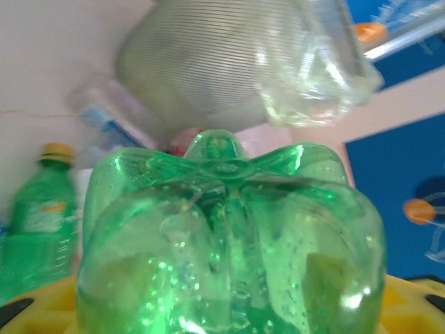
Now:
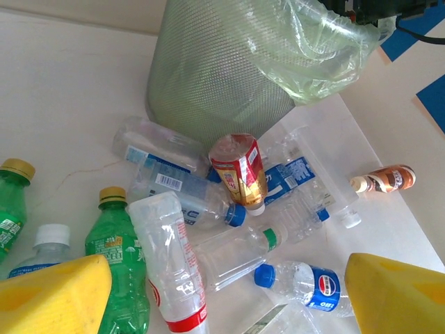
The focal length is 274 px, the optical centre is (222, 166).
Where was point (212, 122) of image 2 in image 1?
[185, 111]
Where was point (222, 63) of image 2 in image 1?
[222, 61]
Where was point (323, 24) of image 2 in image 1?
[329, 70]
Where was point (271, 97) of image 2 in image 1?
[251, 110]
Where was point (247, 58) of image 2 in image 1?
[250, 68]
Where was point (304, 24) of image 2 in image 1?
[314, 62]
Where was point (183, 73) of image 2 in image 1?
[175, 52]
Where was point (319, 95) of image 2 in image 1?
[295, 125]
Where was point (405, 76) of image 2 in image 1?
[341, 125]
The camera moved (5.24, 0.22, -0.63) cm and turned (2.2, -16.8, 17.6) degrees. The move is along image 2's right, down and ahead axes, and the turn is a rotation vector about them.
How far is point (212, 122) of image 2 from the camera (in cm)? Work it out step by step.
In image 1: (185, 111)
Lens distortion: small
With the camera's turn undone = (185, 111) rotated by (-2.2, 16.8, -17.6) degrees = (251, 123)
Shift in x = 251 − 212 = 39 px
Pixels from centre = 251 − 222 = 29 px
Depth = (focal length × move right − pixels from centre × move ahead) ÷ shift = (274 × 5.24 − 29 × (-0.63)) ÷ 39 = (1435.76 − (-18.27)) ÷ 39 = 1454.03 ÷ 39 = 37.3 cm
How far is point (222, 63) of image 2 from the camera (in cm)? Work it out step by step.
In image 1: (222, 61)
Lens distortion: small
With the camera's turn undone = (222, 61) rotated by (-2.2, 16.8, -17.6) degrees = (271, 63)
Shift in x = 271 − 222 = 49 px
Pixels from centre = 271 − 222 = 49 px
Depth = (focal length × move right − pixels from centre × move ahead) ÷ shift = (274 × 5.24 − 49 × (-0.63)) ÷ 49 = (1435.76 − (-30.87)) ÷ 49 = 1466.63 ÷ 49 = 29.9 cm
